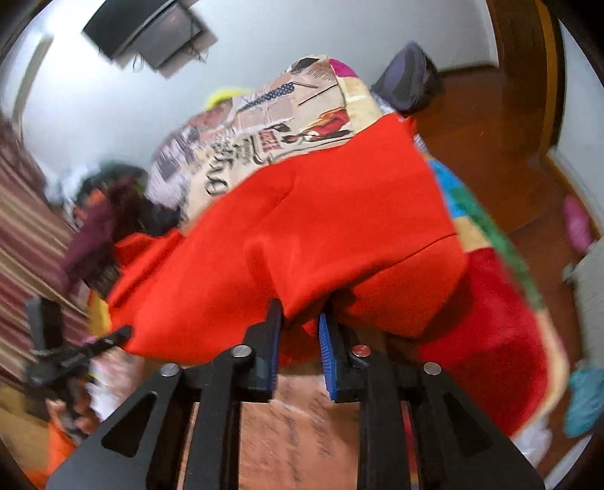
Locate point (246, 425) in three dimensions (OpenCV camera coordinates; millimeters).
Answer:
(-37, 137, 141)

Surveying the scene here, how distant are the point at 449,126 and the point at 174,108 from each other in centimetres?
165.1

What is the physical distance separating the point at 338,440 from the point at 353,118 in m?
0.566

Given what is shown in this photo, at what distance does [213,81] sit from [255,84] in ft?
0.881

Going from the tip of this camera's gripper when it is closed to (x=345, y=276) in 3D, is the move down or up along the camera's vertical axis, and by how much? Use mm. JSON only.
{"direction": "up", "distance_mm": 25}

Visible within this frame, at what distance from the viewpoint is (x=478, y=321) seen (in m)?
0.122

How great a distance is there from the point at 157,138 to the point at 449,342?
1.845 meters

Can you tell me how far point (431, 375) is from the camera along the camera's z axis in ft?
0.198

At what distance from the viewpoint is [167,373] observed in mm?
63

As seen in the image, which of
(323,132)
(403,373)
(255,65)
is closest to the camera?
(403,373)

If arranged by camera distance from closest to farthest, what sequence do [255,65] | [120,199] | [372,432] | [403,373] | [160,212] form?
1. [372,432]
2. [403,373]
3. [120,199]
4. [160,212]
5. [255,65]

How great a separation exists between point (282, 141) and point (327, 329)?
48.4cm

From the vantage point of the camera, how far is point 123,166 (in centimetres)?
131.8

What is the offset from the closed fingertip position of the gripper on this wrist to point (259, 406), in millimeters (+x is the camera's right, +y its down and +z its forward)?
(-28, 83, 19)

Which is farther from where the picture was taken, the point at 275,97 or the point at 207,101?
the point at 207,101

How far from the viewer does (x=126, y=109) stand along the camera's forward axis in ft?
3.478

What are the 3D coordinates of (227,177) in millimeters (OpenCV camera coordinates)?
(-120, -131, 393)

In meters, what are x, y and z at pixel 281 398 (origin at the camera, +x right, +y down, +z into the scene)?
(-0.010, 0.109, 0.148)

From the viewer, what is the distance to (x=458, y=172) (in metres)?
0.773

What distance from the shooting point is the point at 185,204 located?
1.569ft

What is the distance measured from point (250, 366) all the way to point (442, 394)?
0.217 ft

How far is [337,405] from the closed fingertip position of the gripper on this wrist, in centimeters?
7.5

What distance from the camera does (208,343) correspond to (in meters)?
0.154

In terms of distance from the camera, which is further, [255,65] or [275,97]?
[255,65]

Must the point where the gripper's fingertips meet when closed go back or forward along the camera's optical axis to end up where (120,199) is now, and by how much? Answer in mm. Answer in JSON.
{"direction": "forward", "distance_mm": 234}

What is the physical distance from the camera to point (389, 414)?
4.7 cm

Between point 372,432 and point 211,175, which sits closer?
point 372,432
